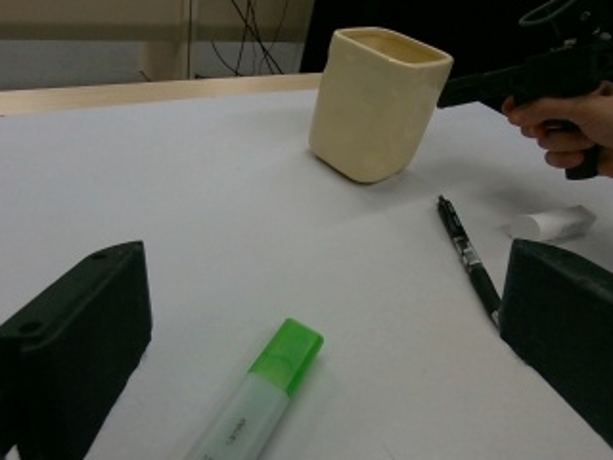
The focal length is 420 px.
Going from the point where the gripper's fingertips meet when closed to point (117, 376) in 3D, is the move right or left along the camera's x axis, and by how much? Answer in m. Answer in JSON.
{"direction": "left", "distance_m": 0.041}

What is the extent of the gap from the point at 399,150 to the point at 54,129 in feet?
0.970

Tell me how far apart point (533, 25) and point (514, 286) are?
1.086 feet

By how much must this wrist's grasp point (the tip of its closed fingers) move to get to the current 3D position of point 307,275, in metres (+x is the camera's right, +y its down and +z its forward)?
(-0.006, 0.023, 0.160)

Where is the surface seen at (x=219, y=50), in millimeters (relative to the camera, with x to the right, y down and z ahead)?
(-459, -943, 2157)

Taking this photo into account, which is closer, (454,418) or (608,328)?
(608,328)

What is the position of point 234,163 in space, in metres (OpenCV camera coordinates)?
(-0.063, -0.058, 0.359)

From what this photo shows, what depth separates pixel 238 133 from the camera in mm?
404

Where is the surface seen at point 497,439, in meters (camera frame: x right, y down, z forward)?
(0.096, 0.106, 0.212)

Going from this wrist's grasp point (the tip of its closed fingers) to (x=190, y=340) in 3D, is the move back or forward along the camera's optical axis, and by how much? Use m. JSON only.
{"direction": "forward", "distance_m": 0.104}

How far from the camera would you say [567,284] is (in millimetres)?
78

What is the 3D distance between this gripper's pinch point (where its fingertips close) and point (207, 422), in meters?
0.120

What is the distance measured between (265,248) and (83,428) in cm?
22.1

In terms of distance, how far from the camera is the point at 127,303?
0.252 feet

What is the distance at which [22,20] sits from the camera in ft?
4.201

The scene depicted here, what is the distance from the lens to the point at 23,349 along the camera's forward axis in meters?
0.054

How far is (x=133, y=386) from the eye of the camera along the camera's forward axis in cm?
19.0

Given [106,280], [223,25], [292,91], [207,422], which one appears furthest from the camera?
[223,25]

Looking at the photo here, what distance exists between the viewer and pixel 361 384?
21.9cm

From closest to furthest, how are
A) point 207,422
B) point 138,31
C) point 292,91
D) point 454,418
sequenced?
1. point 207,422
2. point 454,418
3. point 292,91
4. point 138,31

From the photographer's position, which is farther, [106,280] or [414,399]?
[414,399]

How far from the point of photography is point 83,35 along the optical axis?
140.8cm

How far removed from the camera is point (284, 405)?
0.625 feet

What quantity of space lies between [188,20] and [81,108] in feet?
4.389

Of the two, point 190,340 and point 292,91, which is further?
point 292,91

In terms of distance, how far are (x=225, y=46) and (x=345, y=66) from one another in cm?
202.7

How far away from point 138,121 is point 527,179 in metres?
0.410
